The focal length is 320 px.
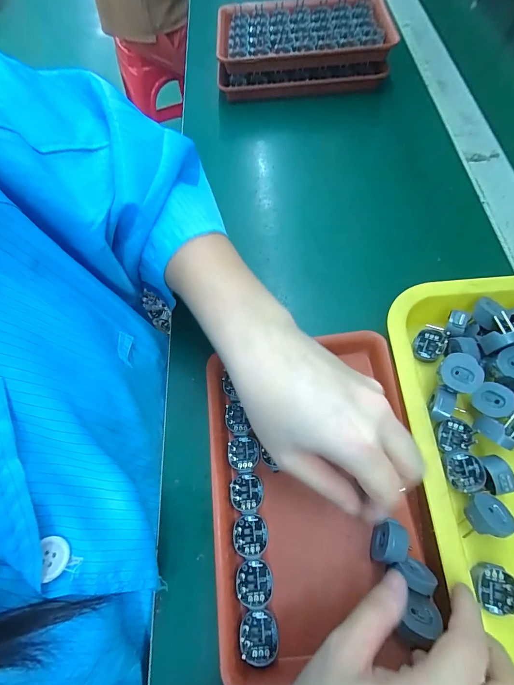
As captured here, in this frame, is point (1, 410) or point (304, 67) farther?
point (304, 67)

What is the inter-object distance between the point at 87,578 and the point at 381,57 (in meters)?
0.645

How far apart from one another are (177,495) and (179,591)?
66mm

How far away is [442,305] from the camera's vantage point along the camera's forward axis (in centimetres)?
29.0

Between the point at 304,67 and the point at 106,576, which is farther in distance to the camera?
the point at 304,67

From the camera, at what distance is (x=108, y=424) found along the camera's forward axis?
19.9 centimetres

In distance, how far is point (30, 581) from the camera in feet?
0.467

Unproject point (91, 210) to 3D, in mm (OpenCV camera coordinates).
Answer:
(-98, -76, 196)

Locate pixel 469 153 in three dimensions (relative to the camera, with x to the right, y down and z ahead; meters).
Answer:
(0.263, -0.230, 0.418)

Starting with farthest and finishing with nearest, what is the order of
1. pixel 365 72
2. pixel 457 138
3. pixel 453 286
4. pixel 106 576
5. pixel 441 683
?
pixel 365 72
pixel 457 138
pixel 453 286
pixel 106 576
pixel 441 683

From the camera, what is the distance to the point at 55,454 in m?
0.167

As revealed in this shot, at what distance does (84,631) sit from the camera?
0.508 ft

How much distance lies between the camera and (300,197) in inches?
27.55

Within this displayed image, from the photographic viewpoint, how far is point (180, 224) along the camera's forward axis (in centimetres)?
22.1

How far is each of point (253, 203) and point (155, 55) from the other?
90.8 cm

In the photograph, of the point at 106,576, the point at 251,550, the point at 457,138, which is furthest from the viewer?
the point at 457,138

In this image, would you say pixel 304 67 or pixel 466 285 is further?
pixel 304 67

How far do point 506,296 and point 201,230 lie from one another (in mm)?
262

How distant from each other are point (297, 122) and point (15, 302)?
1.740ft

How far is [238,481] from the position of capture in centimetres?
24.0

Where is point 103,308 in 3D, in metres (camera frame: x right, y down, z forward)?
(-0.111, -0.023, 0.234)

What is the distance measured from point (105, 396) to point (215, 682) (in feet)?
0.648

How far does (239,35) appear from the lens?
506mm
